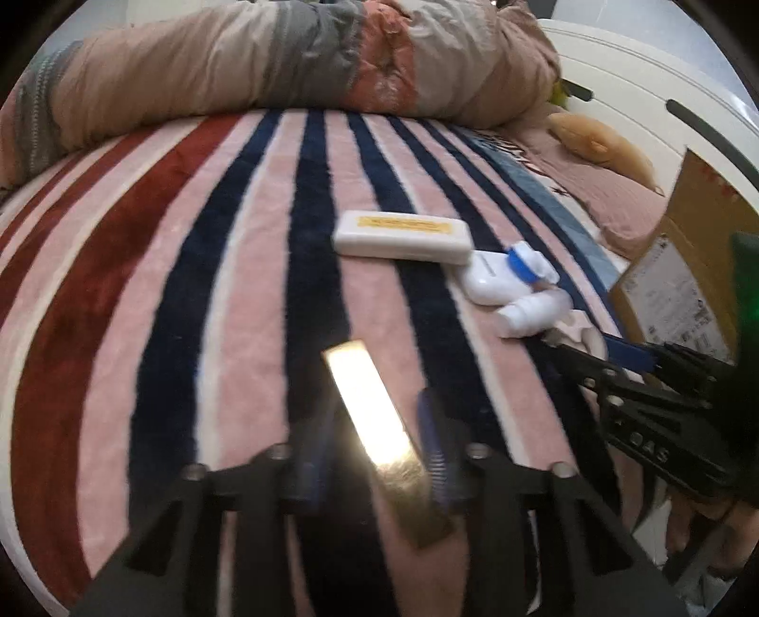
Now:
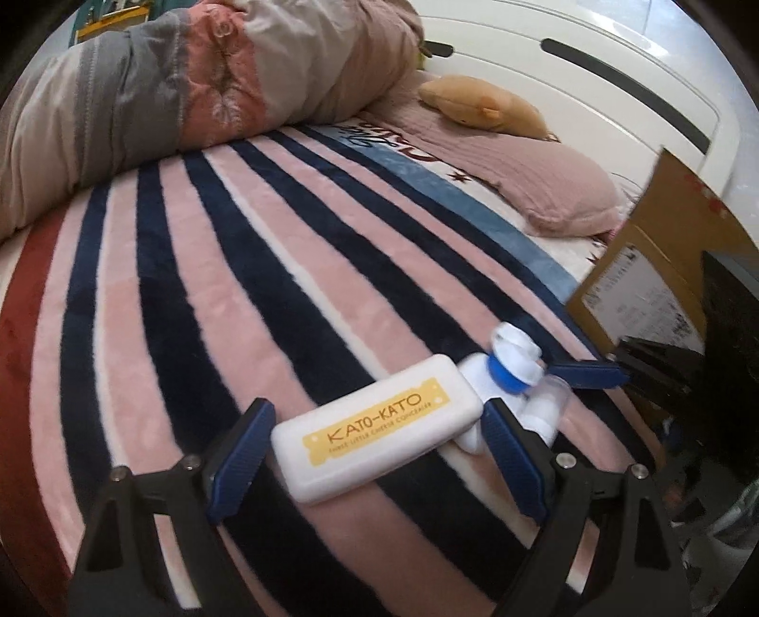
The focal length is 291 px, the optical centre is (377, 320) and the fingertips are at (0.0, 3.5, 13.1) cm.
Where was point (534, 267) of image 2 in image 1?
[592, 259]
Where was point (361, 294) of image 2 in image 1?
[444, 206]
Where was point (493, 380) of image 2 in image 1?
[507, 267]
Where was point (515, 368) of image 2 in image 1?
[527, 258]
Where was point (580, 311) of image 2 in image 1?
[618, 297]
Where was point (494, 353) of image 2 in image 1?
[512, 249]
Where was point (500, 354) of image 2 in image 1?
[517, 247]
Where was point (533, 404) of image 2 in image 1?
[539, 294]
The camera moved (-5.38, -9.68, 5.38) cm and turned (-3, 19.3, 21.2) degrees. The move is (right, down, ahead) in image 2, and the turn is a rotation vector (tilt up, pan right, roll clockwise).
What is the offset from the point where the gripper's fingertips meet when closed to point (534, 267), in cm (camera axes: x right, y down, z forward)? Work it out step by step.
Match in image 1: (592, 259)
Lens distortion: too large to triangulate
Depth by eye ~ 25.9 cm
Right of the camera ~ 15.8 cm
Down from the camera ~ -5.3 cm
From the fingertips = (right, down, depth) - fingertips = (15.8, -5.3, 25.9) - (0.0, 3.5, 13.1) = (15.8, -8.8, 12.8) cm
Between the fingers? no
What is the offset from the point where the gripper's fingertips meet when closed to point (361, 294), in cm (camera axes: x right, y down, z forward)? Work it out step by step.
Match in image 1: (444, 206)
Lens distortion: too large to triangulate
Depth by eye ~ 18.0 cm
Right of the camera = (x - centre x) * depth / focal length = (361 - 377) * 18.0 / 291 = -1.0 cm
Down from the camera = (y - centre y) * depth / focal length = (294 - 320) * 18.0 / 291 = -1.6 cm
From the fingertips = (right, down, depth) - fingertips = (-1.0, -1.6, 18.0) - (0.0, 3.5, 13.1) = (-1.0, -5.1, 4.9) cm
Between the fingers? no
